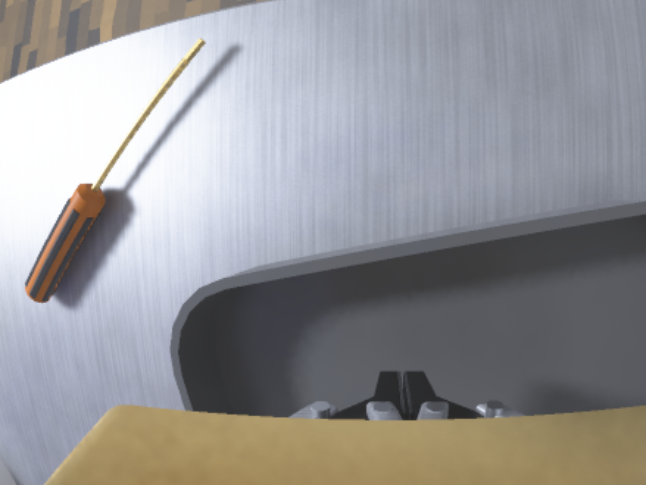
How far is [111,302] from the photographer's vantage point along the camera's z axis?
0.656 ft

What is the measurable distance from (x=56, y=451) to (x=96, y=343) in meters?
0.099

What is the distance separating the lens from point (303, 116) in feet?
0.539

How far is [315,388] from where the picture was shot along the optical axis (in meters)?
0.170

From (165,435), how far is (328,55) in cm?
13.9

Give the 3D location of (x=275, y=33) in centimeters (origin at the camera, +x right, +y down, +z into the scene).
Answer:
(-1.9, -8.2, 16.4)

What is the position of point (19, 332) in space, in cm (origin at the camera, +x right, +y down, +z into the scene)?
(-18.3, 4.9, 22.7)

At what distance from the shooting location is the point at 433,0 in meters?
0.146

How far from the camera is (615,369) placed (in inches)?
5.33

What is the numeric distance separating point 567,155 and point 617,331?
6.5cm

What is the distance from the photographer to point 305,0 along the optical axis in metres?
0.160

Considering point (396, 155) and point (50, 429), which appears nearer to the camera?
point (396, 155)

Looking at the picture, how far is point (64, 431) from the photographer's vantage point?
8.86 inches

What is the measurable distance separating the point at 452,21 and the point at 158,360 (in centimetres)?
18.7

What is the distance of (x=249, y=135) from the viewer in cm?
17.1

